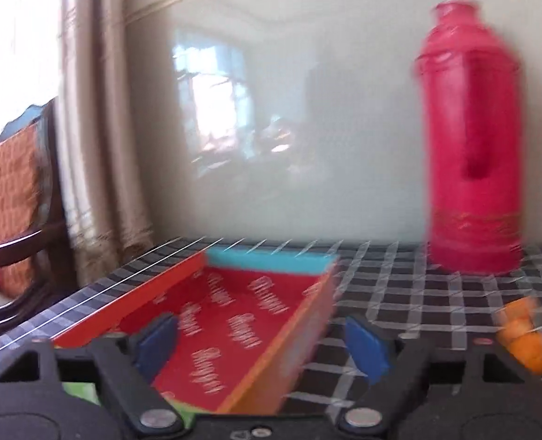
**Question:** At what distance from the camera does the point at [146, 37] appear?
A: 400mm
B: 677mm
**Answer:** B

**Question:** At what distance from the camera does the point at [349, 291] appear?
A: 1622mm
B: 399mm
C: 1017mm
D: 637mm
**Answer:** B

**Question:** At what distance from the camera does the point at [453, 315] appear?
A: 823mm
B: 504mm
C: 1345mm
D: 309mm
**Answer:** D

